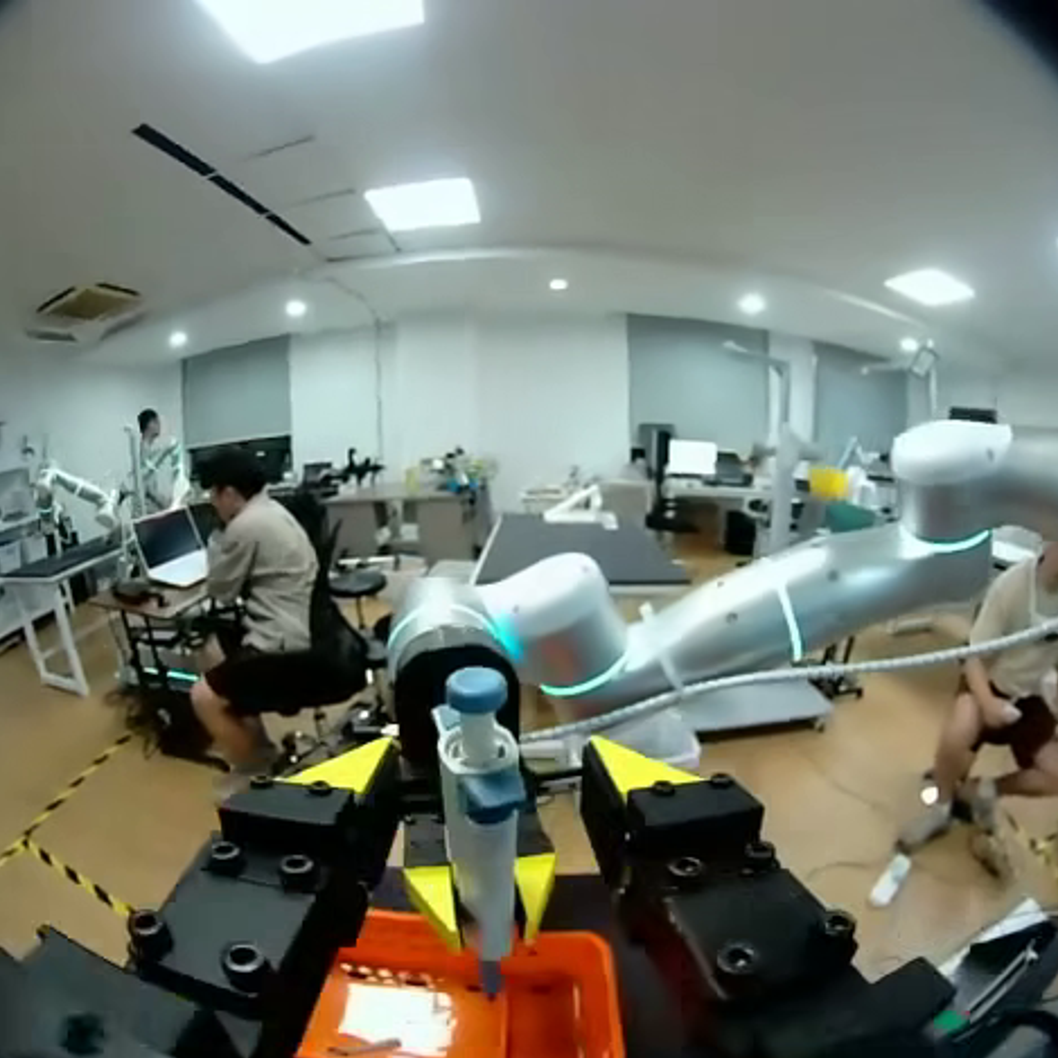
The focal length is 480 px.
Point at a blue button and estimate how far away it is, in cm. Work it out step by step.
Position in the image: (477, 689)
Edges: (447, 691), (506, 691)
Apparent size = 506 - 447 = 59 px
Real size ~ 1.7 cm
Depth = focal length * real size / apparent size = 480 * 1.7 / 59 = 13.8 cm
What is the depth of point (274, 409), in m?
4.873
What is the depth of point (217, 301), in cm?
297.6
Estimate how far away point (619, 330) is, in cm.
442.0
